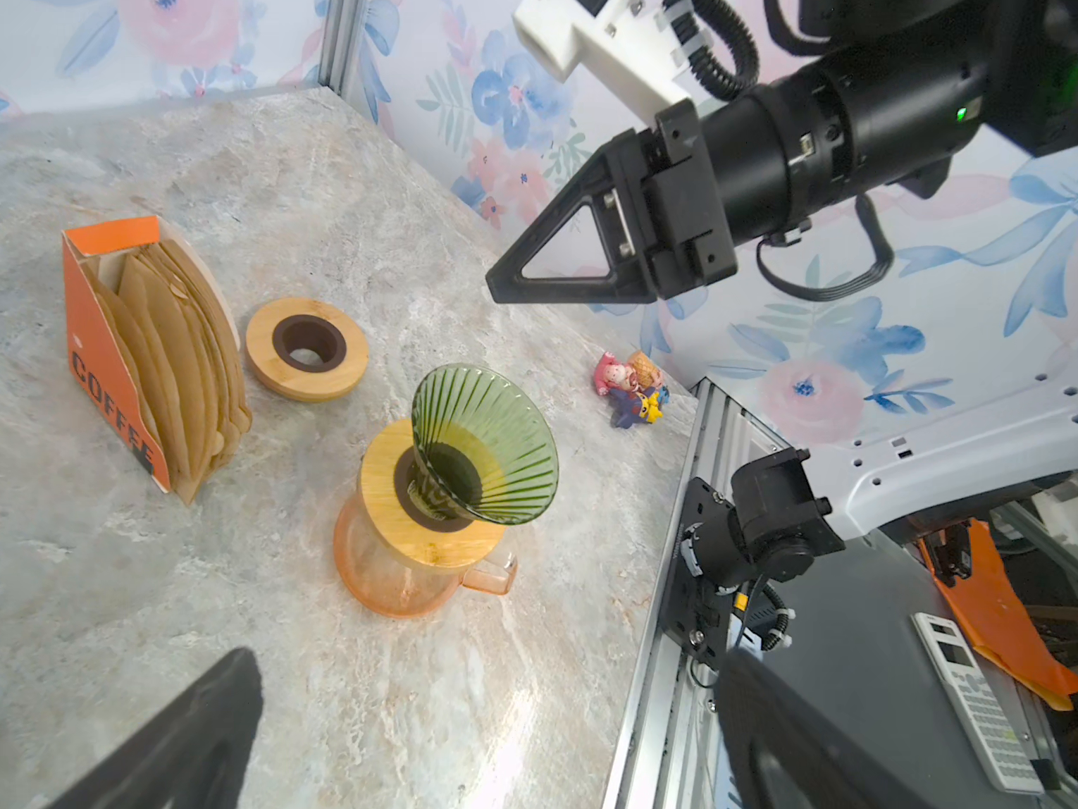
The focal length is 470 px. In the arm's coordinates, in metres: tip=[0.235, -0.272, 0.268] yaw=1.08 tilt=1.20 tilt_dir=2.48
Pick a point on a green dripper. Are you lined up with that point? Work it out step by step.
Green dripper: at (487, 443)
Spot straight below the gripper: (308, 775)
Offset right in the image ~ 0.058 m
Offset up in the image ~ 0.155 m
Image right, in the arm's axes = (cos(yaw), sin(yaw)) = (cos(1.08), sin(1.08)) = (0.471, 0.882)
Image up, in the arm's axes = (-sin(yaw), cos(yaw)) = (-0.882, 0.471)
Move = offset right * image right + offset up * image up = 0.058 * (0.471, 0.882) + 0.155 * (-0.882, 0.471) = (-0.109, 0.124) m
New position = tip + move = (0.235, -0.272) + (-0.109, 0.124) = (0.126, -0.148) m
Distance to move = sqrt((-0.109)**2 + 0.124**2) = 0.165 m
Lined up (within 0.02 m)? 0.165 >= 0.02, so no
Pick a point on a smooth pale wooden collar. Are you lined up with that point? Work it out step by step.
Smooth pale wooden collar: at (380, 487)
Spot straight below the gripper: (308, 775)
Offset right in the image ~ -0.001 m
Offset up in the image ~ 0.125 m
Image right, in the arm's axes = (cos(yaw), sin(yaw)) = (cos(1.08), sin(1.08)) = (0.471, 0.882)
Image up, in the arm's axes = (-sin(yaw), cos(yaw)) = (-0.882, 0.471)
Move = offset right * image right + offset up * image up = -0.001 * (0.471, 0.882) + 0.125 * (-0.882, 0.471) = (-0.111, 0.058) m
New position = tip + move = (0.235, -0.272) + (-0.111, 0.058) = (0.124, -0.214) m
Distance to move = sqrt((-0.111)**2 + 0.058**2) = 0.125 m
Lined up (within 0.02 m)? 0.125 >= 0.02, so no
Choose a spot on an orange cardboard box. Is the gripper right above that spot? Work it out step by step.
Orange cardboard box: at (107, 376)
Spot straight below the gripper: (308, 775)
Offset right in the image ~ -0.174 m
Offset up in the image ~ 0.183 m
Image right, in the arm's axes = (cos(yaw), sin(yaw)) = (cos(1.08), sin(1.08)) = (0.471, 0.882)
Image up, in the arm's axes = (-sin(yaw), cos(yaw)) = (-0.882, 0.471)
Move = offset right * image right + offset up * image up = -0.174 * (0.471, 0.882) + 0.183 * (-0.882, 0.471) = (-0.243, -0.067) m
New position = tip + move = (0.235, -0.272) + (-0.243, -0.067) = (-0.008, -0.339) m
Distance to move = sqrt((-0.243)**2 + (-0.067)**2) = 0.252 m
Lined up (within 0.02 m)? 0.252 >= 0.02, so no
